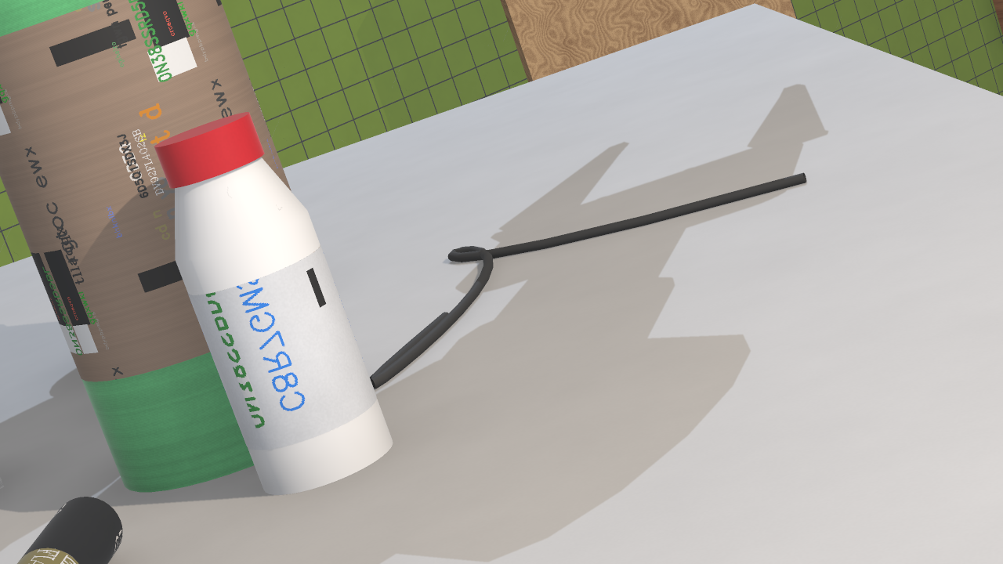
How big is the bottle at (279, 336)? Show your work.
Physical size ≈ 11.2 cm
Edge pixels: (200, 126), (334, 481)
Size in the image = √((334 − 200)² + (481 − 126)²) = 379 px
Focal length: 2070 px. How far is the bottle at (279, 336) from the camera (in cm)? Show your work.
Distance from the camera = focal length × physical size / size in the image = 2070 × 11.2 / 379 = 61.2 cm
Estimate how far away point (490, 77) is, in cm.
382.7
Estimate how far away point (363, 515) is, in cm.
57.5
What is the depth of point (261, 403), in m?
0.615
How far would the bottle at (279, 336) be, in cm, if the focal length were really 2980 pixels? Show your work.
Distance from the camera = focal length × physical size / size in the image = 2980 × 11.2 / 379 = 88.1 cm
